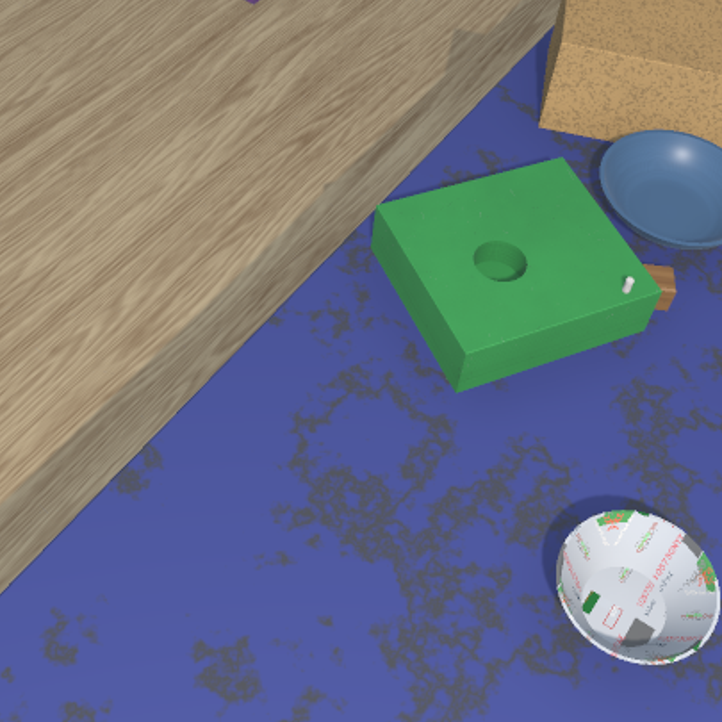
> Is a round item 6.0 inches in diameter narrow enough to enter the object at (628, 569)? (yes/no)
No.
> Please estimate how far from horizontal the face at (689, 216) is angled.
0 degrees.
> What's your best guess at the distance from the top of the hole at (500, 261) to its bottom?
0.7 inches.
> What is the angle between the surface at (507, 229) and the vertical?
90 degrees.
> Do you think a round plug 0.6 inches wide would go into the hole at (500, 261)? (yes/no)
Yes.
